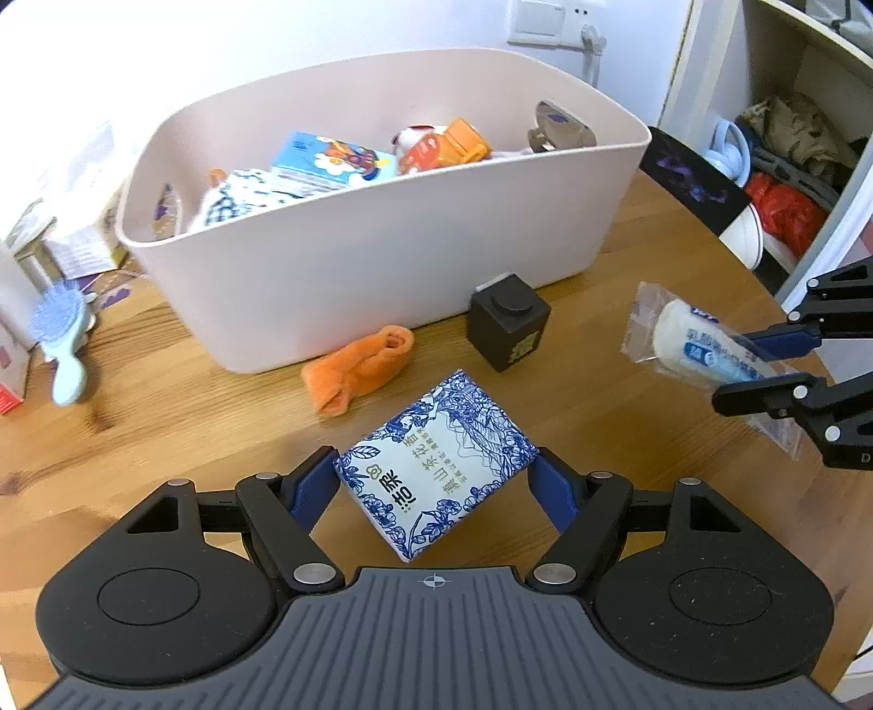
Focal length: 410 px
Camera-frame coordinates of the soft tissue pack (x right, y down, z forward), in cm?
0.1, 3.3, 13.1
